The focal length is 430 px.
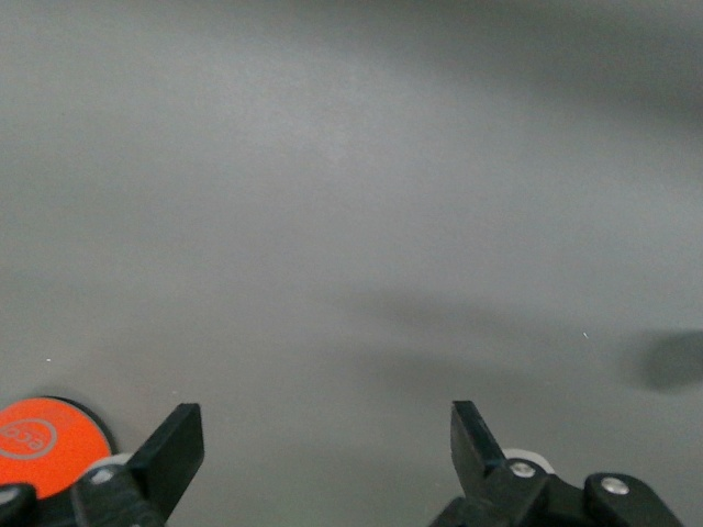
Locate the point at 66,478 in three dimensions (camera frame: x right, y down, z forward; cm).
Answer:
(-35.2, 25.7, 51.6)

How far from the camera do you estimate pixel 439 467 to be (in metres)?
0.580

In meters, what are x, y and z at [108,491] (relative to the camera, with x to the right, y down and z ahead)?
(-0.059, 0.053, 0.101)

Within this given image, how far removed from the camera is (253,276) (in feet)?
1.808

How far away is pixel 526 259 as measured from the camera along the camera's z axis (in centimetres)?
52.4

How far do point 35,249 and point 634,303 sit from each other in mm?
779

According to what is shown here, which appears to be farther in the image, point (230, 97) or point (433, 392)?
point (433, 392)

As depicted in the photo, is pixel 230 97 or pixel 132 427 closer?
pixel 230 97

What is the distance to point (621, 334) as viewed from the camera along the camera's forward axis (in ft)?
1.745

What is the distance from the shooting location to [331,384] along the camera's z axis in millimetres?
570

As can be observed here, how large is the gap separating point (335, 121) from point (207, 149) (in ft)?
0.537

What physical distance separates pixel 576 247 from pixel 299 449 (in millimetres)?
451

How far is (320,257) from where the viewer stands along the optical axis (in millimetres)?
541

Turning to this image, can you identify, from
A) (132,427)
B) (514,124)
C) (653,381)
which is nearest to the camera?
(514,124)

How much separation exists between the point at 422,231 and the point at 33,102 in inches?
20.21

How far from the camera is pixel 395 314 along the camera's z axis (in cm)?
54.7

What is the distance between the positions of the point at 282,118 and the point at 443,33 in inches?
8.25

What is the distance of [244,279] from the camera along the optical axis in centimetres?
55.3

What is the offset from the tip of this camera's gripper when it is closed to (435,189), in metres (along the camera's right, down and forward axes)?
(0.108, -0.158, 0.352)

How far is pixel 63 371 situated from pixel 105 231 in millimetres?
216

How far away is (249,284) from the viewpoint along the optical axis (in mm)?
554

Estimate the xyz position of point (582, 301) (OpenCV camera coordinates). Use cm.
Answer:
(28.4, 4.1, 52.8)

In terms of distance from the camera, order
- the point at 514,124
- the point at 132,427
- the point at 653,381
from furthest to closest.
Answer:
the point at 132,427 > the point at 653,381 > the point at 514,124

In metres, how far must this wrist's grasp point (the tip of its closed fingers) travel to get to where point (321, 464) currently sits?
0.479

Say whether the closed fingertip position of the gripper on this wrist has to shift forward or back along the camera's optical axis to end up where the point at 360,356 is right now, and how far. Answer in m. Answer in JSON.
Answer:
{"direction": "forward", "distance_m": 0.396}

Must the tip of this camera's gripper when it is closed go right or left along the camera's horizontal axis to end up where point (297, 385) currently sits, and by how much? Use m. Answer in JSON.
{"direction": "left", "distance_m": 0.068}
